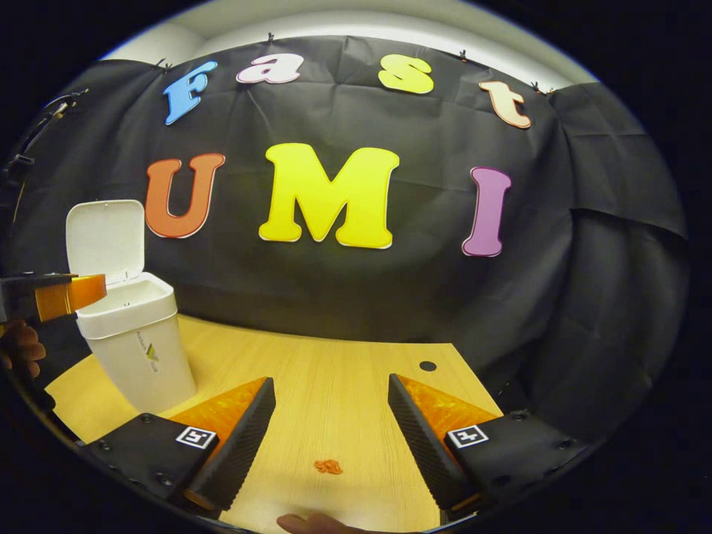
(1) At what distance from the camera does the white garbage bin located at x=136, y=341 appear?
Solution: About 24.6 cm
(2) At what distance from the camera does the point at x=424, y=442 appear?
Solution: About 7.5 cm
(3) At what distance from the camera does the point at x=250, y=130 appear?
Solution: About 57.7 cm
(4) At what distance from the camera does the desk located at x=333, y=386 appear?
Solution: About 52.1 cm
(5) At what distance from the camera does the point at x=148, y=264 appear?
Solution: About 65.0 cm
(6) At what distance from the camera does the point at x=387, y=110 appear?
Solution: About 59.6 cm
